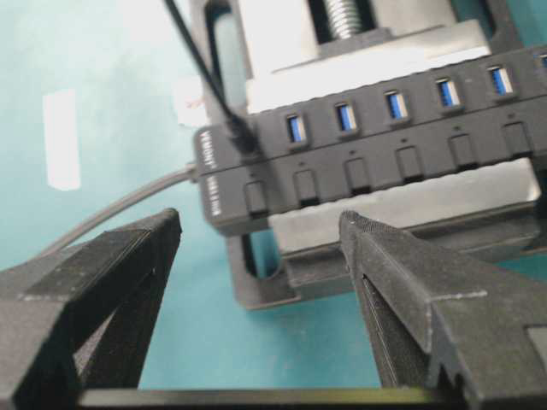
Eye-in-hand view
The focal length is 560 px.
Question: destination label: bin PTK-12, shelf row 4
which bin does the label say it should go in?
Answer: it should go in bin PTK-12.

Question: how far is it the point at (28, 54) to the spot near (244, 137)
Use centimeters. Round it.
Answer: Approx. 20 centimeters

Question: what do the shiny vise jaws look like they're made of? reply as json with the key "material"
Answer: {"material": "metal"}

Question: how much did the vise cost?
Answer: can't tell from the photo

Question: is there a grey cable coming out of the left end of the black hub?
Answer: yes, a grey cable comes out of its left end.

